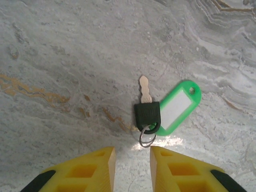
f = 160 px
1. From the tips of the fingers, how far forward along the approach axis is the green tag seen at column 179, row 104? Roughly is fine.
Still 4 cm.
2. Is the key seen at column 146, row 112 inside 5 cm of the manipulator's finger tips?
Yep.
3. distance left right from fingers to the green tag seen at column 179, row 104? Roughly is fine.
My estimate is 4 cm right.
